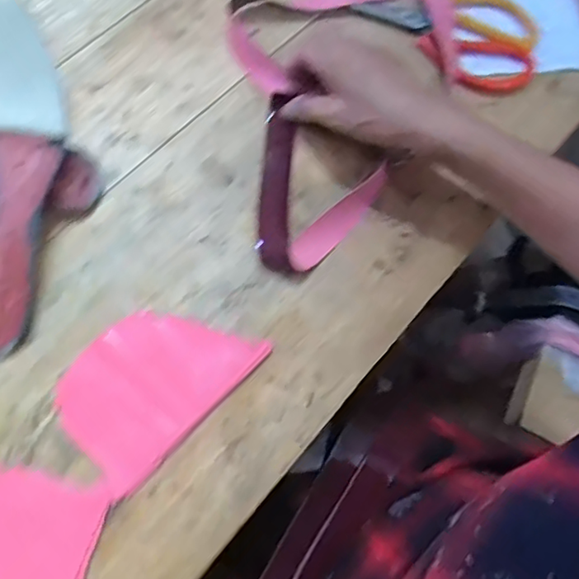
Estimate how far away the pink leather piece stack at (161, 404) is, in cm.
40.3
